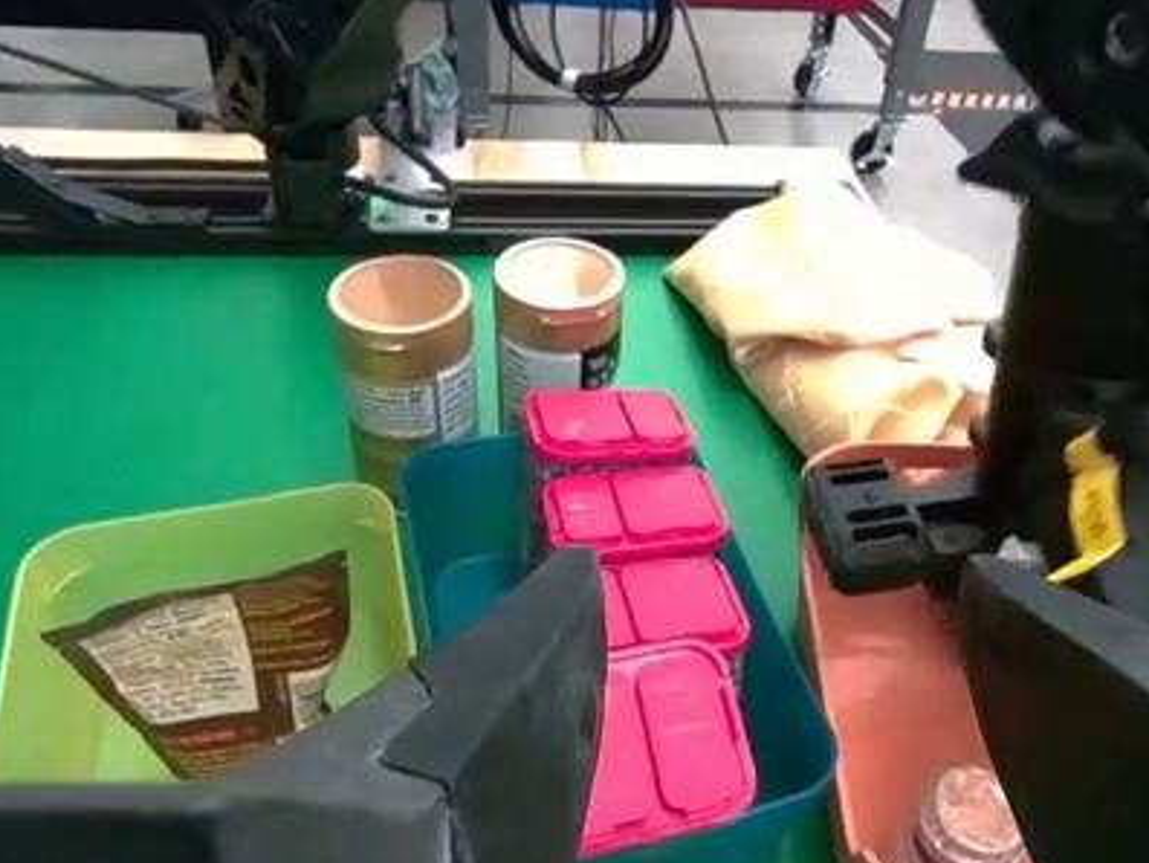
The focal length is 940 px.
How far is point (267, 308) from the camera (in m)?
0.57
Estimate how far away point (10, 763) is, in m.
0.28
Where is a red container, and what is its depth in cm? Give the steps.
Position in the image: (672, 774)
Edges: (632, 653), (672, 834)
Apparent size = √((672 - 632)² + (834 - 653)²) = 185 px
Physical size ≈ 4.6 cm
Depth = focal length · physical size / apparent size = 940 · 4.6 / 185 = 23.4 cm
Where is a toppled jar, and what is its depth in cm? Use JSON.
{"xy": [962, 855], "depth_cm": 29.7}
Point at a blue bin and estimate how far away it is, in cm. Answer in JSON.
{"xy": [467, 479], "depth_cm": 40.7}
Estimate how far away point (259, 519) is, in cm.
36.2
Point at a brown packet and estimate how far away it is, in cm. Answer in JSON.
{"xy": [204, 658], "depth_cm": 30.2}
